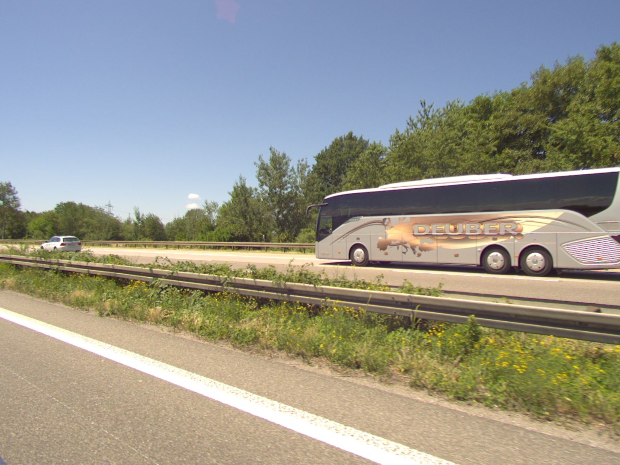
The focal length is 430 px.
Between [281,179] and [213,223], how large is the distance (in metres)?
16.1

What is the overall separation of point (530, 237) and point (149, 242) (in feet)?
137

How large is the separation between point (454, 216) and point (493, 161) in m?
16.2

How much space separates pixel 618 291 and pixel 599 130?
17508 mm

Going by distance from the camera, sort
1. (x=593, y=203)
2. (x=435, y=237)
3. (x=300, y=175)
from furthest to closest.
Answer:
(x=300, y=175) > (x=435, y=237) > (x=593, y=203)

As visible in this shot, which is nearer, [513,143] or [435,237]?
[435,237]

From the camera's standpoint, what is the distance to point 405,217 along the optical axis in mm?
17950

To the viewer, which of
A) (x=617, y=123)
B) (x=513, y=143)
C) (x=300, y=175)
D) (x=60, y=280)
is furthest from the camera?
(x=300, y=175)

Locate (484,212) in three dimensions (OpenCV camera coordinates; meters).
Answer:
(6.45, -0.72, 15.81)

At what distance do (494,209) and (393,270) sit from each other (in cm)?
441

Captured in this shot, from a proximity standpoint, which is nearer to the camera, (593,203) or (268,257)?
(593,203)

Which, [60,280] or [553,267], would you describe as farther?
[553,267]

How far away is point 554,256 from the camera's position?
46.9ft

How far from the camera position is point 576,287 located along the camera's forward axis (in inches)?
464

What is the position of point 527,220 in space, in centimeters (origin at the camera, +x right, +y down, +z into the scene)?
(757, -42, 1485)

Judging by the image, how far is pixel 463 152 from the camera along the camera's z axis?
1209 inches

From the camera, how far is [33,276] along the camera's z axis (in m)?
13.5

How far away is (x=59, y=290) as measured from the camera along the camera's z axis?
35.1ft

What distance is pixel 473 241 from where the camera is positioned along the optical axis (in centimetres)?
1607

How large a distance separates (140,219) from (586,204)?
52.6 m

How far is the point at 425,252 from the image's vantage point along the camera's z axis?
17.4 metres

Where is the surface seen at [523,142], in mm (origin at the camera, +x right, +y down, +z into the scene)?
(15124, -6167, 30177)

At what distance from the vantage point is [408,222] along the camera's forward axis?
17886 millimetres
